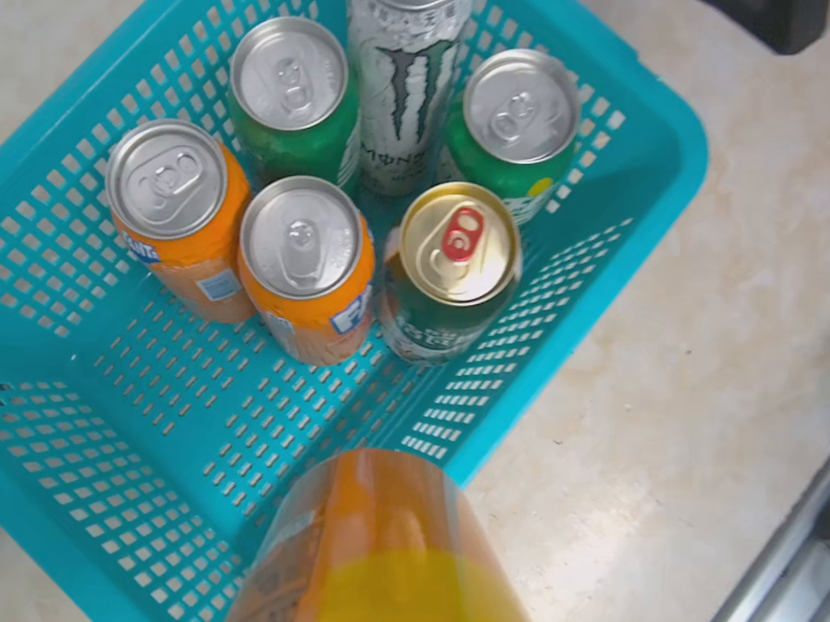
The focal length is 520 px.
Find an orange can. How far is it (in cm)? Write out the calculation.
Pixel: (177, 182)
Opposite edges: (115, 223), (241, 220)
Size in the image = √((241 - 115)² + (223 - 220)²) = 126 px
Real size ≈ 5.4 cm
Distance from the camera = focal length · real size / size in the image = 520 · 5.4 / 126 = 22.3 cm
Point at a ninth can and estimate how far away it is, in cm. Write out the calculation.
Pixel: (455, 262)
Opposite edges: (394, 229), (493, 317)
Size in the image = √((493 - 394)² + (317 - 229)²) = 132 px
Real size ≈ 5.8 cm
Distance from the camera = focal length · real size / size in the image = 520 · 5.8 / 132 = 22.8 cm
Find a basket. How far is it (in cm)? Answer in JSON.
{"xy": [126, 424], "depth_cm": 32.7}
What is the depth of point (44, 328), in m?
0.309
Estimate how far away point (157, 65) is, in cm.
27.9
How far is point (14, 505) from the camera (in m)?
0.225
